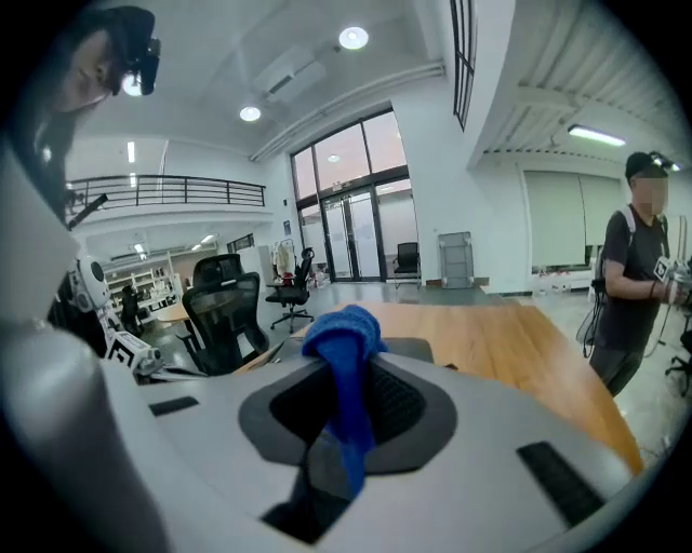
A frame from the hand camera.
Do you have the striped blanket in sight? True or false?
false
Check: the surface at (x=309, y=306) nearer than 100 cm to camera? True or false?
false
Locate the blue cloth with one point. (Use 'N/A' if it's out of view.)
(x=344, y=358)
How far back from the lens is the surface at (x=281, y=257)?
The distance between the lens and the surface at (x=281, y=257) is 512 cm.
